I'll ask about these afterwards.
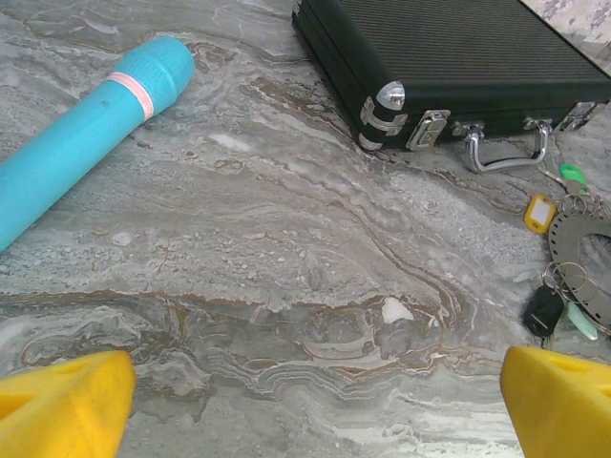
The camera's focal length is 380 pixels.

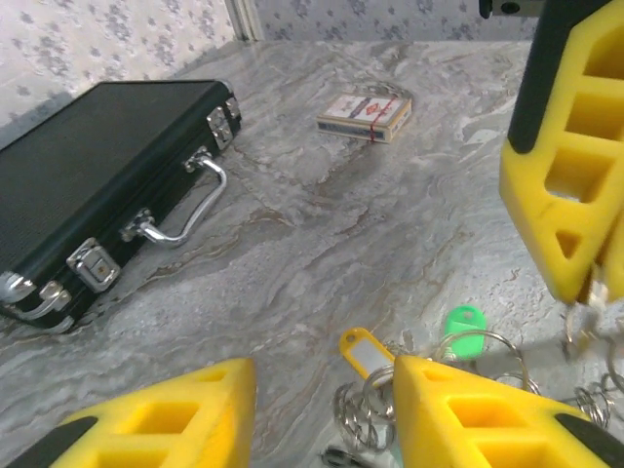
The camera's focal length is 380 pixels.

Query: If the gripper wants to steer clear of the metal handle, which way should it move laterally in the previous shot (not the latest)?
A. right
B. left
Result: B. left
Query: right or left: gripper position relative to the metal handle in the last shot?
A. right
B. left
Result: A. right
